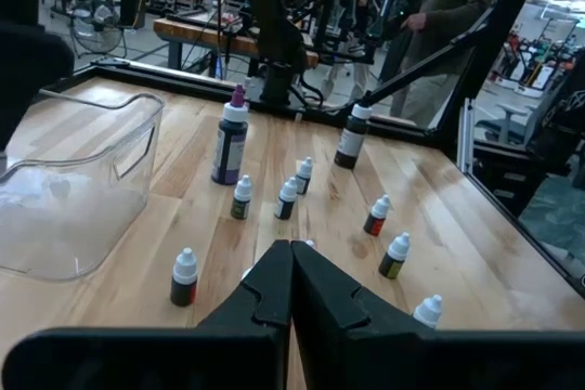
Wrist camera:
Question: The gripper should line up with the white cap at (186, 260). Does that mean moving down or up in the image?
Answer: down

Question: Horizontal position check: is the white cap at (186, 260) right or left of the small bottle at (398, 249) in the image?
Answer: left

